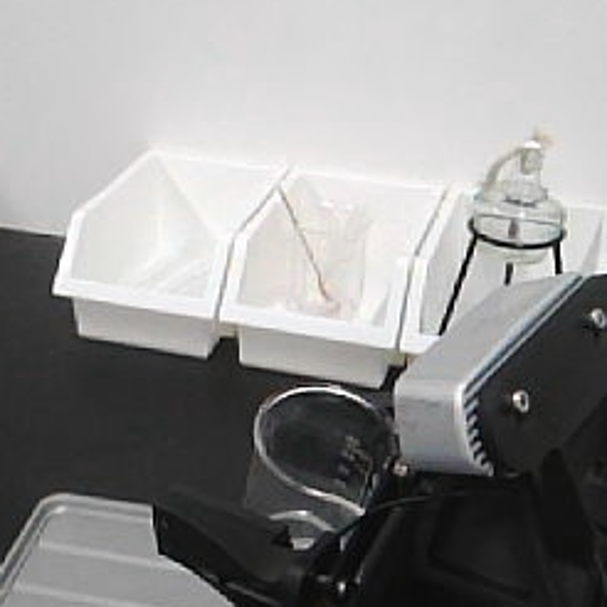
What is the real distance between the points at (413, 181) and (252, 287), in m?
0.22
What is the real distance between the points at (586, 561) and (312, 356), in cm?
75.7
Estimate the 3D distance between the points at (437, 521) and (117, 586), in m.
0.51
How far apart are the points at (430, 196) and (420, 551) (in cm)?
86.4
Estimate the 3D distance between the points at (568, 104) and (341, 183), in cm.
22.8
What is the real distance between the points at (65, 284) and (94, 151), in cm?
24.7
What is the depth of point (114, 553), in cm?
84.2
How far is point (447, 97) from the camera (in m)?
1.15
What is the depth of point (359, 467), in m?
0.40
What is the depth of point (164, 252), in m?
1.29
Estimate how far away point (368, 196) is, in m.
1.19
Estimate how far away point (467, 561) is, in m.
0.33
